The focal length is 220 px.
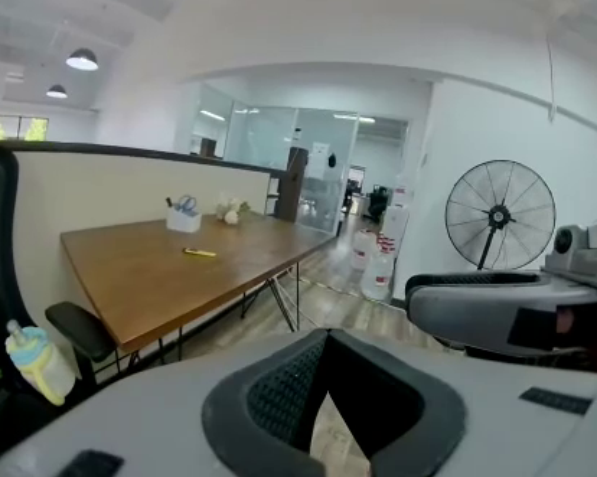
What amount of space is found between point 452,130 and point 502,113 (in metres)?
0.516

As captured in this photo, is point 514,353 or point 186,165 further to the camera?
point 186,165

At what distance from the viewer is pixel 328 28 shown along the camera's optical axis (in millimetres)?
1683

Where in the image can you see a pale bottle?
(38,363)

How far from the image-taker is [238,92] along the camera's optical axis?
380.4 cm

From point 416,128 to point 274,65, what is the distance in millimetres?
2376

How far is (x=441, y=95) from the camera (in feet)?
4.689

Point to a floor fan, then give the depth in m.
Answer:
[499,215], 1.174 m

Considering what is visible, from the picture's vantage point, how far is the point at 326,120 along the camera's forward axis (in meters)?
3.736

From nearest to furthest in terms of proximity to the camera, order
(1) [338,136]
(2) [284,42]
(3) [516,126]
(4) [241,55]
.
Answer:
(3) [516,126] → (2) [284,42] → (4) [241,55] → (1) [338,136]

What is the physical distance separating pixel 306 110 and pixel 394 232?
2885 mm

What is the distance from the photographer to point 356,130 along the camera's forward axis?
3.621 metres

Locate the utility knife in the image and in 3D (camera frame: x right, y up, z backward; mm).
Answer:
[193, 251], at (-327, -43, -661)

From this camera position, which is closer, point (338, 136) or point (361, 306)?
point (361, 306)

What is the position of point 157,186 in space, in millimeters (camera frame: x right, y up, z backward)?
(-608, 213, -855)

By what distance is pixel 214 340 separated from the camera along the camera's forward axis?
3.976 feet

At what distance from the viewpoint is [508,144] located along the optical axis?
125.3cm

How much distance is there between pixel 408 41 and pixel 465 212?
66.21 inches

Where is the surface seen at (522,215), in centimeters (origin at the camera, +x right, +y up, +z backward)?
(161.5, 14.3, -109.5)

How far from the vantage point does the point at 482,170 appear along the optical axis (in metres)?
1.200
